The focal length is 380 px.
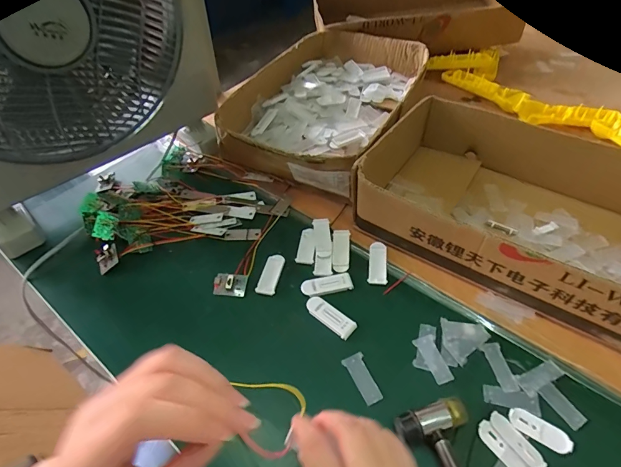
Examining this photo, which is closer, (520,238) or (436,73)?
(520,238)

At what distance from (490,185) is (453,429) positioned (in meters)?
0.324

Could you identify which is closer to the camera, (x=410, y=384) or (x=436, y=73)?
(x=410, y=384)

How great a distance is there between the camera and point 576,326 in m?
0.382

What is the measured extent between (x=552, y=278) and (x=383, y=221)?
17.5 centimetres

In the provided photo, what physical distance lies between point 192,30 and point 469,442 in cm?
55.7

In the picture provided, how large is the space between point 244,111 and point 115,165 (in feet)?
0.711

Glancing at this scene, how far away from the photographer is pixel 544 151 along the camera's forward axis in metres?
0.553

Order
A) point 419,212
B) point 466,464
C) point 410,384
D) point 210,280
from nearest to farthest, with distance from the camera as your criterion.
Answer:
point 466,464, point 410,384, point 419,212, point 210,280

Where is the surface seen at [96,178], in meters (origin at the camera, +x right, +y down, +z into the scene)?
(-0.316, -0.081, 0.563)

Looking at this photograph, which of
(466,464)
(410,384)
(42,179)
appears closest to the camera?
(466,464)

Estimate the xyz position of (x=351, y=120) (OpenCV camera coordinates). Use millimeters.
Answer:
(64, -177, 600)

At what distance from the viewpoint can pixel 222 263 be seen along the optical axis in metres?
0.452

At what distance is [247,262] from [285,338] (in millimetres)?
106

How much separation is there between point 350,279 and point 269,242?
114 millimetres

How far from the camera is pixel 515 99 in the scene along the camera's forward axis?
0.652 metres

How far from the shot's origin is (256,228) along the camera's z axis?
1.644 feet

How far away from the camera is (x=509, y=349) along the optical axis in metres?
0.380

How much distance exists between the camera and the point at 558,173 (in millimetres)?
545

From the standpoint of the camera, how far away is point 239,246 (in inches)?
18.68

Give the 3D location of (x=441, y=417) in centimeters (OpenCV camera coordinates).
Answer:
(11.0, 15.5, 32.1)

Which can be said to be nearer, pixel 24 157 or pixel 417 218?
pixel 417 218

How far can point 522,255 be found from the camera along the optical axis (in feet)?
1.151
